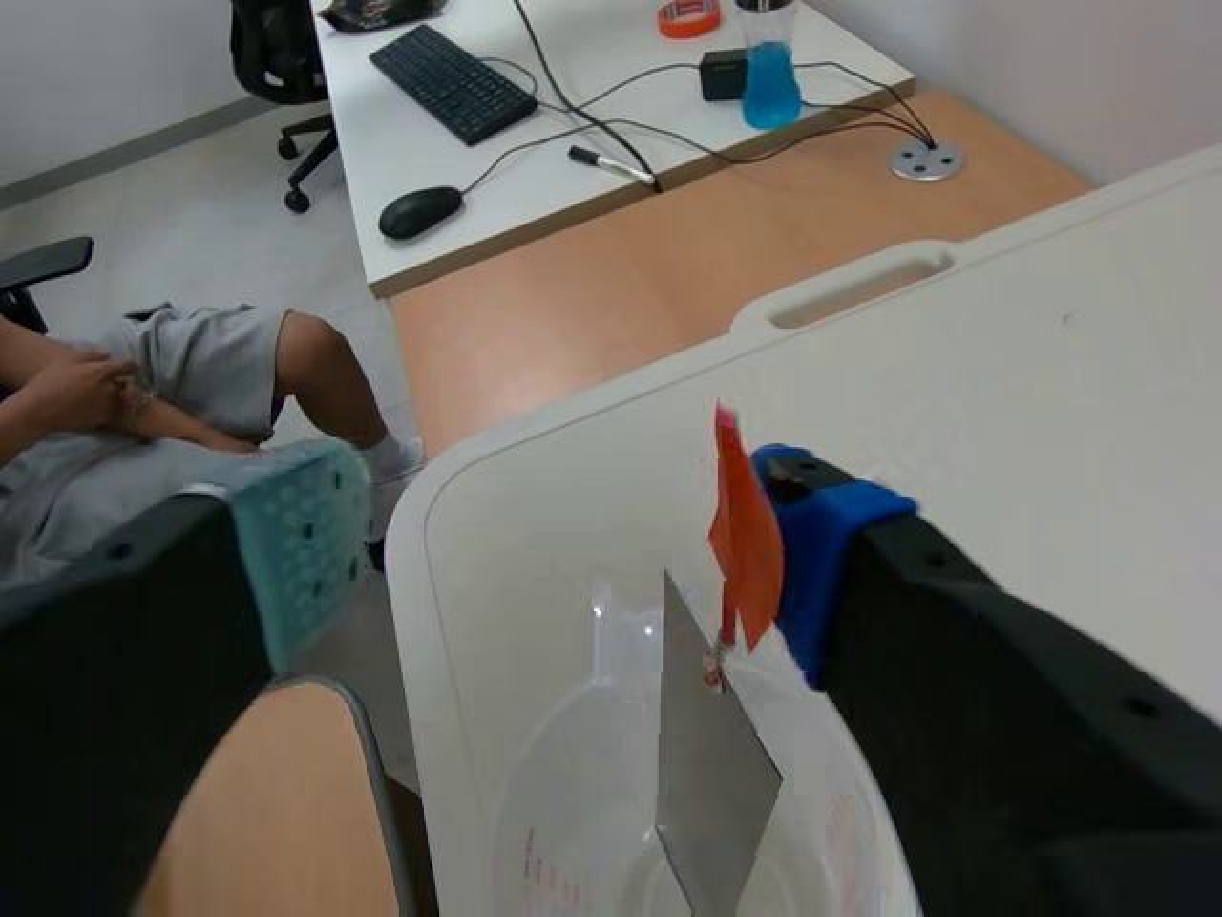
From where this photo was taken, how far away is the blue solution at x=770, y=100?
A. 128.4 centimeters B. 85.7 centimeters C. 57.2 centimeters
B. 85.7 centimeters
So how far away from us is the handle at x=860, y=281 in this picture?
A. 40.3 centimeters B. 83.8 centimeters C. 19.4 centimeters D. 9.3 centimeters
A. 40.3 centimeters
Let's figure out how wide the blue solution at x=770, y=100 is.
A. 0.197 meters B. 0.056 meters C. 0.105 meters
B. 0.056 meters
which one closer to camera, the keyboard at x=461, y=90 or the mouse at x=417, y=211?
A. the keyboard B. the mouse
B. the mouse
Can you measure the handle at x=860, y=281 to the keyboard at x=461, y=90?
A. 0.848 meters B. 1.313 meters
A. 0.848 meters
